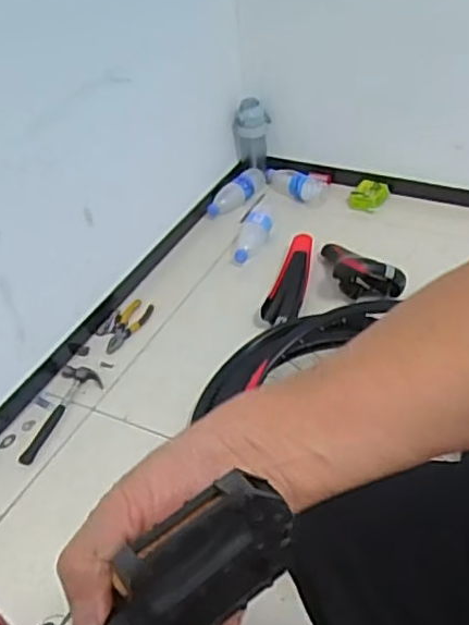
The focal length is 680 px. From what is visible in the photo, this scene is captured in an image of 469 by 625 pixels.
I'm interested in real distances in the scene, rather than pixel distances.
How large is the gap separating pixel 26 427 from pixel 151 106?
2.489 feet

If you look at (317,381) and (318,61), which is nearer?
(317,381)

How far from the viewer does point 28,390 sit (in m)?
1.367

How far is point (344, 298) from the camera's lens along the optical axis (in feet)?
4.919

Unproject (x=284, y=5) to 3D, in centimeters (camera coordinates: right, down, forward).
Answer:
(11.8, -72.2, 156.4)

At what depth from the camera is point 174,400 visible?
135.3 centimetres

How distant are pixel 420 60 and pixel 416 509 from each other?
54.87 inches

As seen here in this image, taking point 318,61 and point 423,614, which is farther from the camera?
point 318,61

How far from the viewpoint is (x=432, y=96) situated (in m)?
1.651

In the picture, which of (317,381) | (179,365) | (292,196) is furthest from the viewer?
(292,196)

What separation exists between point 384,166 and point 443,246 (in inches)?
12.28

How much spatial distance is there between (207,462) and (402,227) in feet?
4.612

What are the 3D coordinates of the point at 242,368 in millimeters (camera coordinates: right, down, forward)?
(15, 110, 1361)

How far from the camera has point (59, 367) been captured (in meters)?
1.406

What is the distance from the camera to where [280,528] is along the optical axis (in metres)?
0.326

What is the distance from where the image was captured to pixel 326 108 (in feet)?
5.959

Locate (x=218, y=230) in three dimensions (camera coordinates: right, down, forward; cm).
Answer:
(-4.2, -21.4, 175.6)

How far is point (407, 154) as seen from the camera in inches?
68.53

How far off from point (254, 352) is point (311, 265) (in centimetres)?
33.5

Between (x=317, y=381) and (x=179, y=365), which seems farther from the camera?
(x=179, y=365)

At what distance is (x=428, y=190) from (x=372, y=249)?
0.978 feet

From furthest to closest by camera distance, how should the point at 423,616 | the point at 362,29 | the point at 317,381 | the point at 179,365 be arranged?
the point at 362,29 > the point at 179,365 > the point at 423,616 > the point at 317,381

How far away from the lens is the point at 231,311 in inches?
61.77
